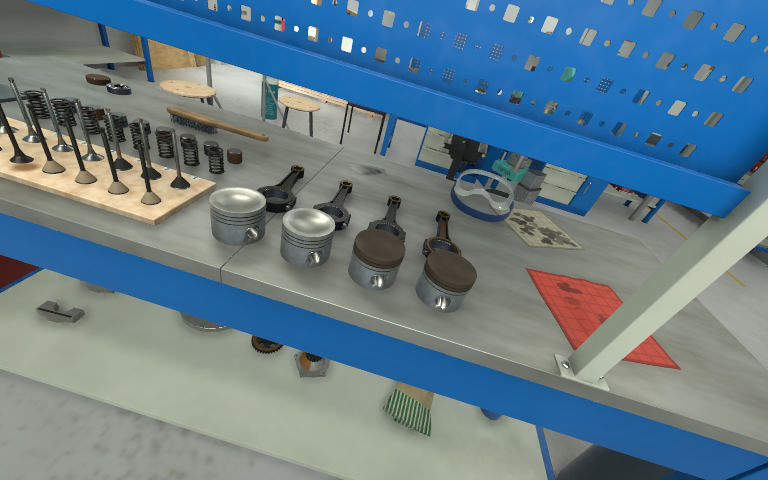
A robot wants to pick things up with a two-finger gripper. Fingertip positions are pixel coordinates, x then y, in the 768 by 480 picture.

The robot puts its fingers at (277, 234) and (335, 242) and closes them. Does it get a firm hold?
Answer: Yes

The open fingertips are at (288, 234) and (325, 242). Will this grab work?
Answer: No

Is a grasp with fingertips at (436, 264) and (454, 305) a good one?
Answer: No

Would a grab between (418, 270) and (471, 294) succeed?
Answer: Yes

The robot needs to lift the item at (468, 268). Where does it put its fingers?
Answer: [[418, 269], [470, 295]]

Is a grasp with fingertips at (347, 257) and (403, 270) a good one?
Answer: Yes

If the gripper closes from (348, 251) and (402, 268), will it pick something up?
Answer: Yes

